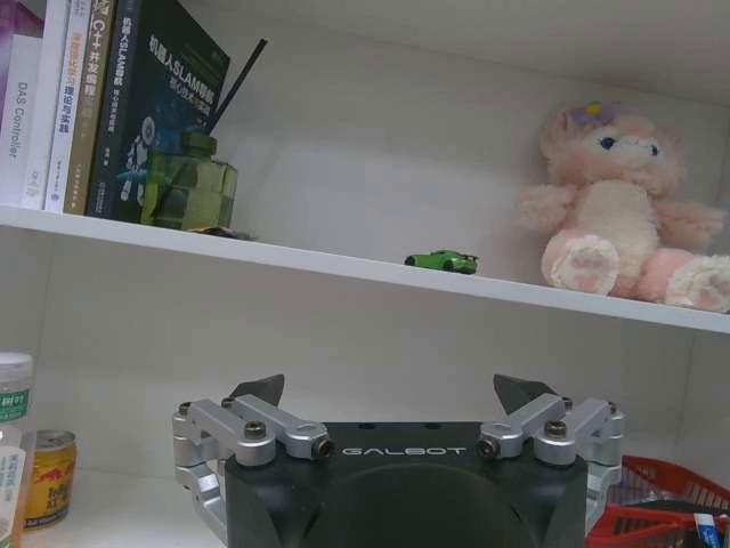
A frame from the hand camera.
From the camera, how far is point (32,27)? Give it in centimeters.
Somewhere near 46.3 centimeters.

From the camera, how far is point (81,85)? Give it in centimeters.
Somewhere near 43.8 centimeters.

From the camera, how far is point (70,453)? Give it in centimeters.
Somewhere near 51.4 centimeters.

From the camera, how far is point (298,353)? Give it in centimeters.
Somewhere near 65.1 centimeters.

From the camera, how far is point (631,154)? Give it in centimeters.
Somewhere near 55.3 centimeters.

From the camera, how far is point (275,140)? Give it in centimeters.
Somewhere near 63.7 centimeters.

